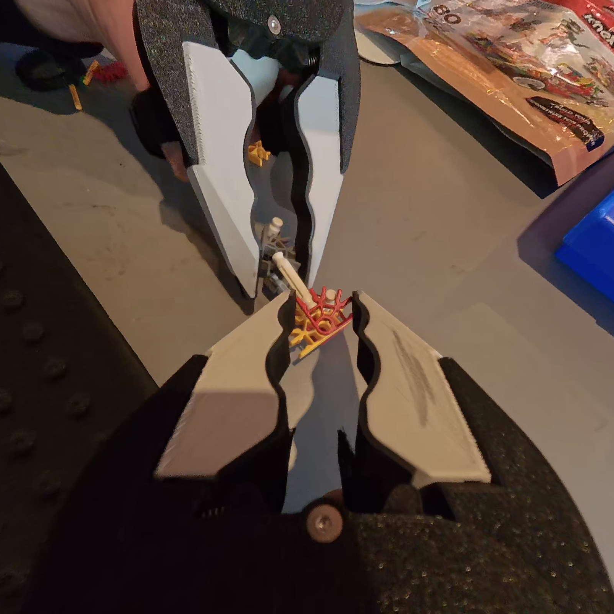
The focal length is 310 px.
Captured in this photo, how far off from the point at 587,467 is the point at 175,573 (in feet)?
0.694

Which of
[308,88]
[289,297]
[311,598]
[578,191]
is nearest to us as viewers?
[311,598]

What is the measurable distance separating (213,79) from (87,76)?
0.206 meters

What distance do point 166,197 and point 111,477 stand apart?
0.648ft

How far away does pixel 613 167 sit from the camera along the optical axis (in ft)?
0.853

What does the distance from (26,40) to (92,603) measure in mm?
320

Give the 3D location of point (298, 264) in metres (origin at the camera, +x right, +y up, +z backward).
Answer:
(-0.003, 0.022, -0.173)

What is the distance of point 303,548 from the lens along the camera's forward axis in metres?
0.046

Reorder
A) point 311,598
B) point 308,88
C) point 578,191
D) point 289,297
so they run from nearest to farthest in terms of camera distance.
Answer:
point 311,598, point 289,297, point 308,88, point 578,191

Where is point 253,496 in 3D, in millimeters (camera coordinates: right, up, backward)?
(-10, -36, -57)

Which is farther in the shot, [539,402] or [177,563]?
[539,402]

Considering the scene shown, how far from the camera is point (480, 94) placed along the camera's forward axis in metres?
0.254

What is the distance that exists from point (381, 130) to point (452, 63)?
8.9 centimetres

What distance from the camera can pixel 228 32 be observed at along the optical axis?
0.129 metres

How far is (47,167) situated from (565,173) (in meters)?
0.368

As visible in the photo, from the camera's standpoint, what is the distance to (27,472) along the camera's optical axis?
129mm

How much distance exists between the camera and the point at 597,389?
0.172 meters

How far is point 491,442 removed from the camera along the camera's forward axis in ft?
0.211

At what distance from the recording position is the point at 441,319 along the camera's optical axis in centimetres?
18.9

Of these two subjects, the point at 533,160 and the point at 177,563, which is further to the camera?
the point at 533,160

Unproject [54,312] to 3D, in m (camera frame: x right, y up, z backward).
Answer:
(-0.121, -0.004, -0.159)

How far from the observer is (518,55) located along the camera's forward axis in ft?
1.023

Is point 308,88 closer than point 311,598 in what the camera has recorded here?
No
